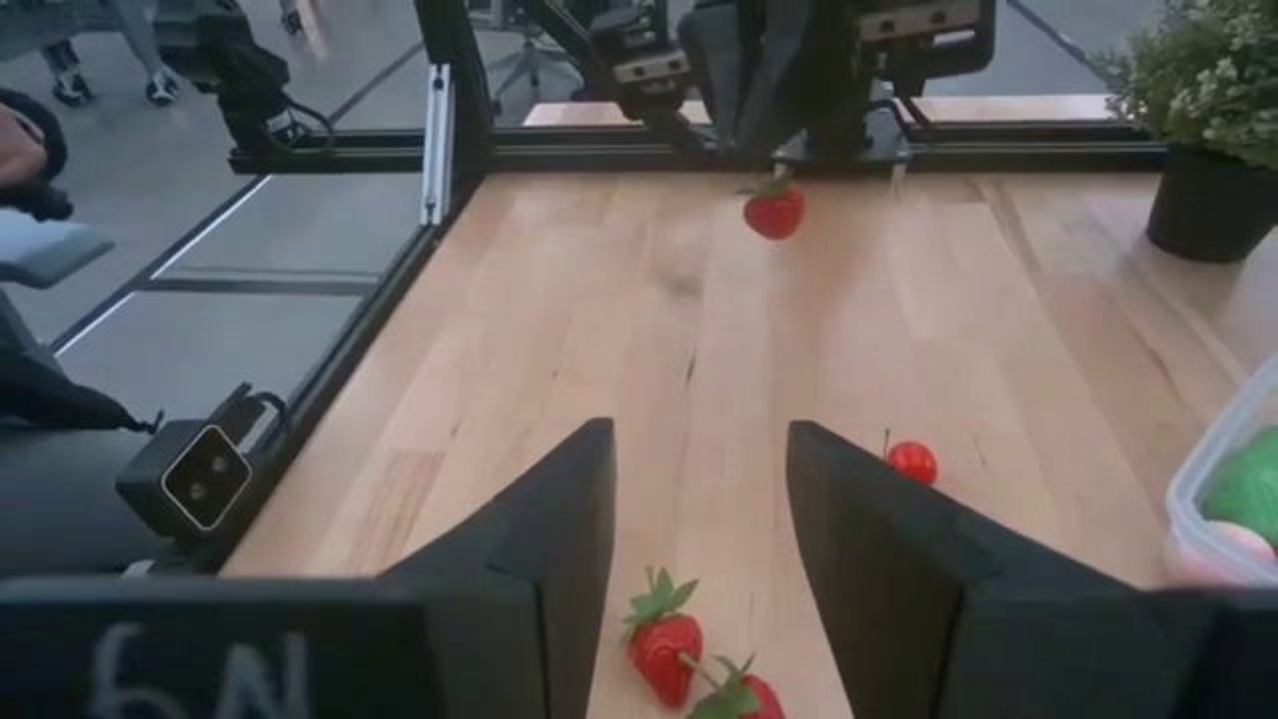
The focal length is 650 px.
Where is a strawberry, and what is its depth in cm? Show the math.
Position in the image: (663, 638)
Endpoints: (627, 640), (702, 635)
Size in pixels = sqrt((702 - 627)**2 + (640 - 635)**2) = 75 px
Actual size ~ 3.2 cm
Depth = focal length * actual size / size in pixels = 650 * 3.2 / 75 = 27.7 cm
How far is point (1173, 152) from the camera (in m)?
0.463
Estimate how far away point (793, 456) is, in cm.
10.3
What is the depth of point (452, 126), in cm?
62.5
